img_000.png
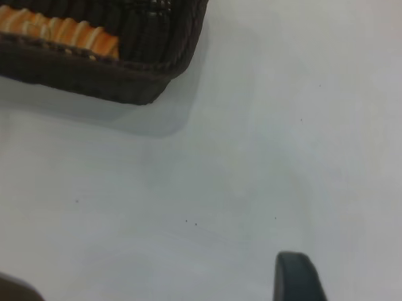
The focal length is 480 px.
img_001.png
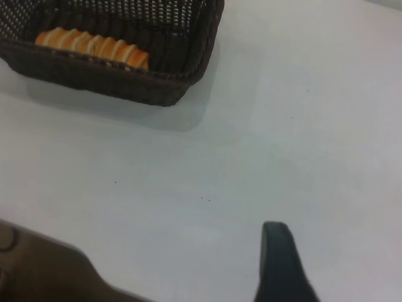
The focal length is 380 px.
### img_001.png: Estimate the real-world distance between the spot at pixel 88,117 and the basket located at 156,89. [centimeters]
I'd say 11.5 centimetres.

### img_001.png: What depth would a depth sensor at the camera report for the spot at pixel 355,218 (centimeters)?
46.3 centimetres.

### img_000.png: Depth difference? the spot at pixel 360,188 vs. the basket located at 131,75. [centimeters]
It's 6.6 centimetres farther away.

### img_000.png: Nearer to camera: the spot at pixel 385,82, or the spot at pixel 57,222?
The spot at pixel 57,222 is closer to the camera.

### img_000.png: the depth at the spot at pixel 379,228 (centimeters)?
It's roughly 47.8 centimetres from the lens.

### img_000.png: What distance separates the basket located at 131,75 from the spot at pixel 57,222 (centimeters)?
Best guess: 15.3 centimetres.

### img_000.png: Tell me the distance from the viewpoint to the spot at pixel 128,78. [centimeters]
44.1 centimetres or so.

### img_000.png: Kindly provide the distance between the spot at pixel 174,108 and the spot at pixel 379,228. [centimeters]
Close to 24.2 centimetres.

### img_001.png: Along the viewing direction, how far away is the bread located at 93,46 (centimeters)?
50.7 centimetres from the camera.

